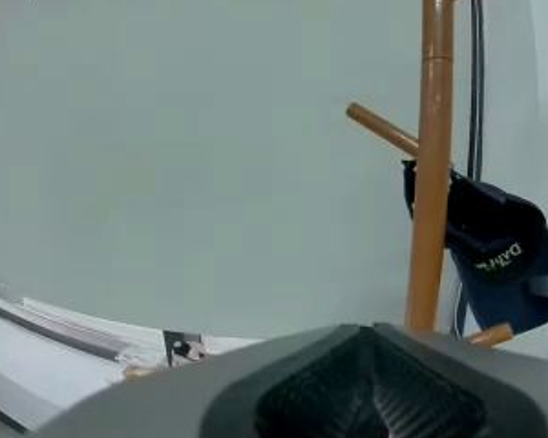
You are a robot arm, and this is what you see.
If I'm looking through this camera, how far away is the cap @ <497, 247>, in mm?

300 mm

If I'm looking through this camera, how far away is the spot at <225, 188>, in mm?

753 mm

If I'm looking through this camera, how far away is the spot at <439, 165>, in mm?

199 mm

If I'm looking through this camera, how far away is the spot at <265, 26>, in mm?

666 mm

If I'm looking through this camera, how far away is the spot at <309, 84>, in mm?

675 mm

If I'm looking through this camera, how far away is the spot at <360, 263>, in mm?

735 mm

